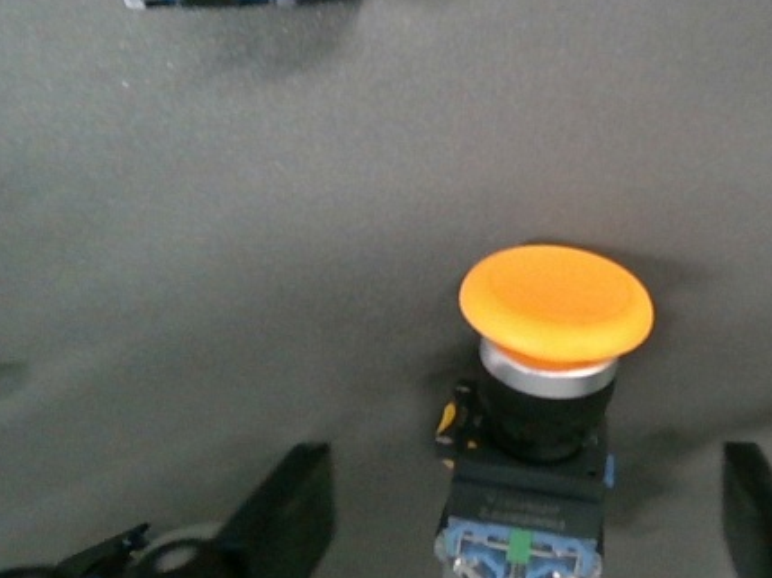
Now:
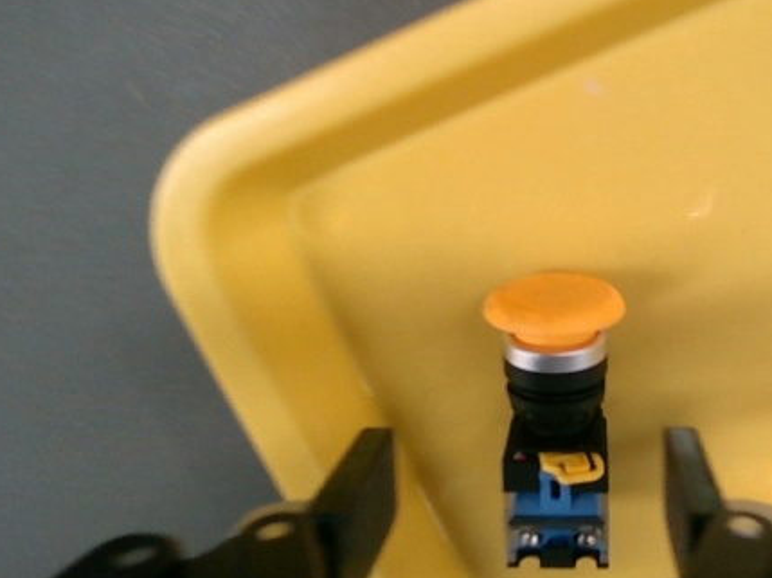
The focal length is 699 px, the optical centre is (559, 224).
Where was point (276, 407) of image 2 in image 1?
out of view
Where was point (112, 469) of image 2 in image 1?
out of view
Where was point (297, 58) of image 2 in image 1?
out of view
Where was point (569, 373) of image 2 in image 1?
moved
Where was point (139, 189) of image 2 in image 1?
out of view
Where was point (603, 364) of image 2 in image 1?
moved
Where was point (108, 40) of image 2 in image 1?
out of view
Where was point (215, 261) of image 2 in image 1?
out of view
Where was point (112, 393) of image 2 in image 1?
out of view
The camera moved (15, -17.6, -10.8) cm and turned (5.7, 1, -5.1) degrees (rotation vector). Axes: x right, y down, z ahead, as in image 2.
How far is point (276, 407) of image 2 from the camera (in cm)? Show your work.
Same point in image 1: out of view, so can't triangulate
Depth by eye ≈ 19.7 cm
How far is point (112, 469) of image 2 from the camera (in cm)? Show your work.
Same point in image 1: out of view, so can't triangulate
Depth by eye ≈ 24.2 cm
